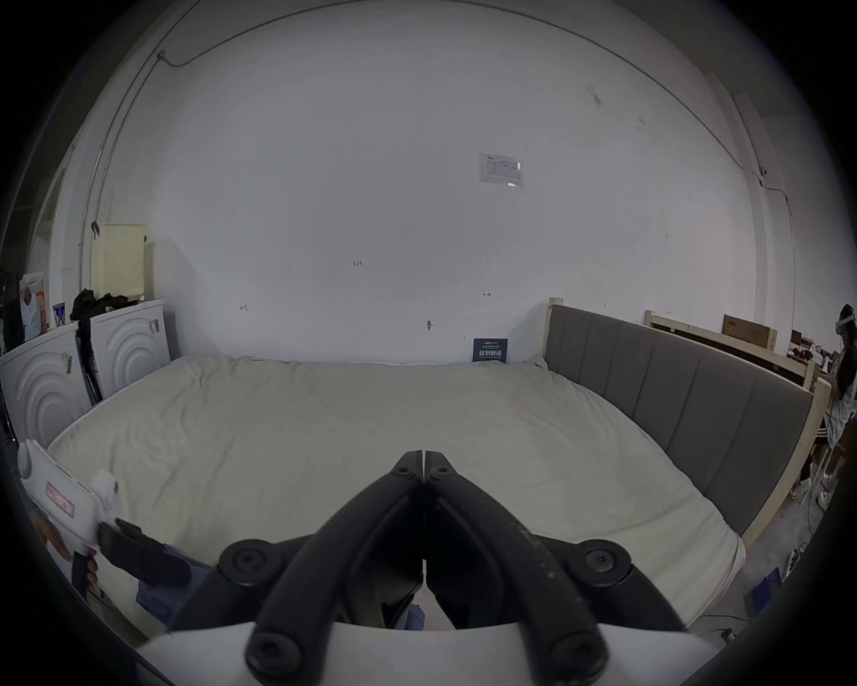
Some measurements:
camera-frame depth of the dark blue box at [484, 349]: 124.7 centimetres
